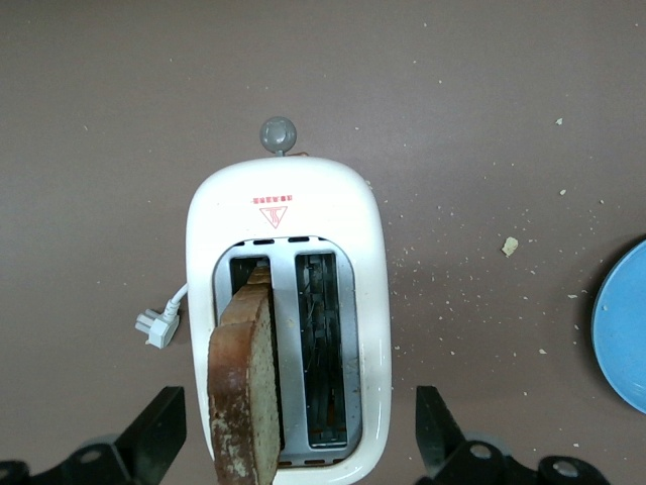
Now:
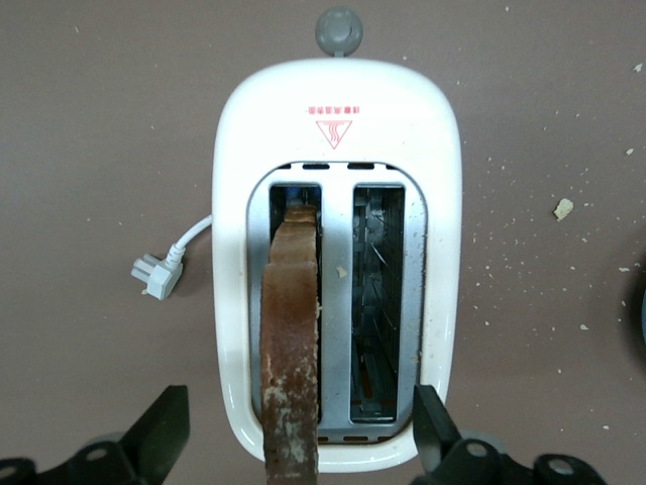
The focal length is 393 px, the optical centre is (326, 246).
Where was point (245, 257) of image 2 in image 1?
[213, 316]
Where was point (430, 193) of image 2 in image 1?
[354, 257]
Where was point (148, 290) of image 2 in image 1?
[150, 340]
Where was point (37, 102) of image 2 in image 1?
[55, 188]
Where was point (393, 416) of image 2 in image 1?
[345, 441]
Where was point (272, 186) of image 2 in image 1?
[231, 259]
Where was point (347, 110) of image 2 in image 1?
[283, 199]
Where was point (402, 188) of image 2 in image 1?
[333, 253]
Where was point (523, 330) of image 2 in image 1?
[487, 358]
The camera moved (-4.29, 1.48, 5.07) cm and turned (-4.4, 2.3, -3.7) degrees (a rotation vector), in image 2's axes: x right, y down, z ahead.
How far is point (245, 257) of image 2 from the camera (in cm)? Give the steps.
Same point in image 1: (213, 316)
Lens distortion: small
Corrected for the turn = (213, 316) rotated by (4.4, -2.3, 3.7) degrees = (194, 278)
Disparity in x = 194 - 245 = -51 px
Pixels from centre = 194 - 326 = -132 px
Depth = (focal length × move right - pixels from centre × move ahead) / disparity = (393 × (-4.29) - (-132) × 5.07) / (-51) = (-1685.97 - (-669.24)) / (-51) = -1016.73 / (-51) = 19.9 cm
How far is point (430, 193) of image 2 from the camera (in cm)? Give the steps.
Same point in image 1: (354, 257)
Lens distortion: small
Corrected for the turn = (354, 257) rotated by (4.4, -2.3, 3.7) degrees = (338, 228)
Disparity in x = 338 - 430 = -92 px
Pixels from centre = 338 - 326 = 12 px
Depth = (focal length × move right - pixels from centre × move ahead) / disparity = (393 × (-4.29) - 12 × 5.07) / (-92) = (-1685.97 - 60.84) / (-92) = -1746.81 / (-92) = 19.0 cm
